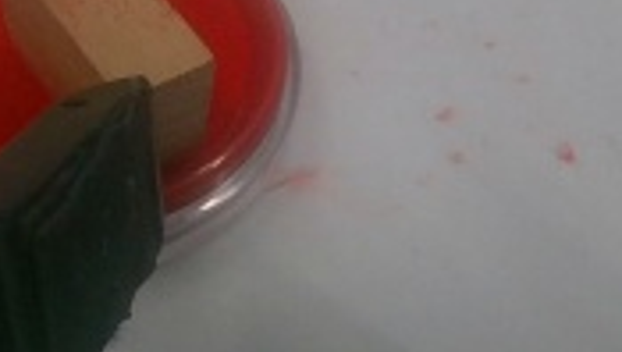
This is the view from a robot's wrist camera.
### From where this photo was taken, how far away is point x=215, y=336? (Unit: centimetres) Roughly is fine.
13 cm

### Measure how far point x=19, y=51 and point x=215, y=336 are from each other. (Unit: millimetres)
57 mm

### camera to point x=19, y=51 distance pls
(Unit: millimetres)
131 mm

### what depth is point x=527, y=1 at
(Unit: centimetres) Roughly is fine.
19 cm

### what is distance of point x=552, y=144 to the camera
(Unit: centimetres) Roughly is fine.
16 cm

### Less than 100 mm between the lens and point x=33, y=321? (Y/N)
Y

